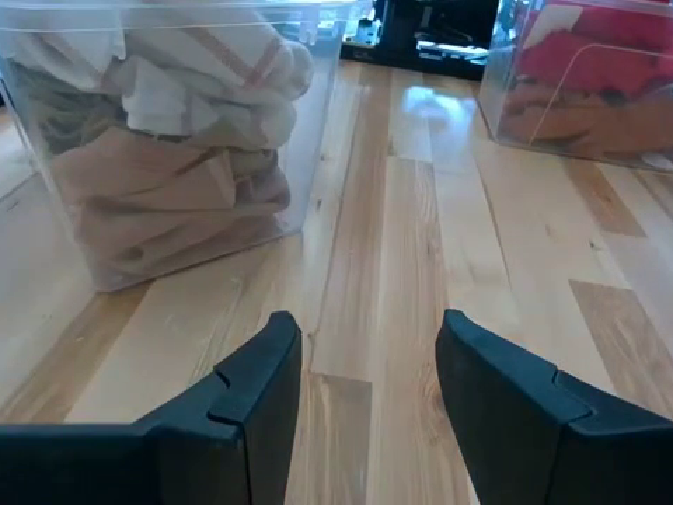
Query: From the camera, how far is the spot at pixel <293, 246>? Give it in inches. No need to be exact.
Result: 11 in.
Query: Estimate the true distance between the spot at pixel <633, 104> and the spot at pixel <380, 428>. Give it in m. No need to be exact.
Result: 0.39 m.
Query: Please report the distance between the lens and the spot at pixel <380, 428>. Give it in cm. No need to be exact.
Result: 20 cm.
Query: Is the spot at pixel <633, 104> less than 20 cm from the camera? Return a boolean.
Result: False
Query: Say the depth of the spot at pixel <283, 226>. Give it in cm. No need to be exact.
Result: 29 cm.
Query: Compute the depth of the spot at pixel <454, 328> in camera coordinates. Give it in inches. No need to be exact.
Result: 4 in.
